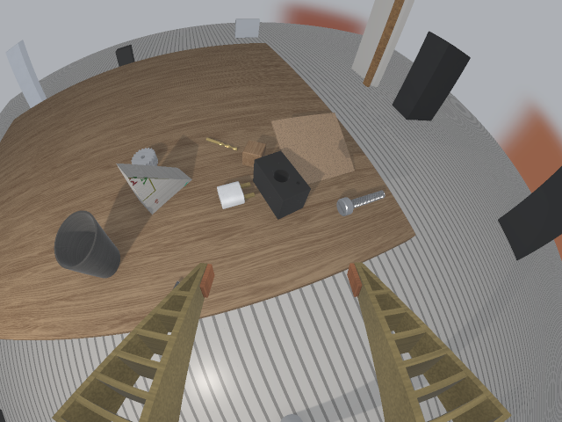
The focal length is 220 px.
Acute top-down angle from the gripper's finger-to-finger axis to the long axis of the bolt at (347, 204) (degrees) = 22
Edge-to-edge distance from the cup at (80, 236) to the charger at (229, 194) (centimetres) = 18.4
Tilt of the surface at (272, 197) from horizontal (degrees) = 90
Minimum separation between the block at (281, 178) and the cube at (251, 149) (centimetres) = 1.9
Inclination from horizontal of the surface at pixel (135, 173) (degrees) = 46
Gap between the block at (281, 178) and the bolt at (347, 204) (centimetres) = 5.9
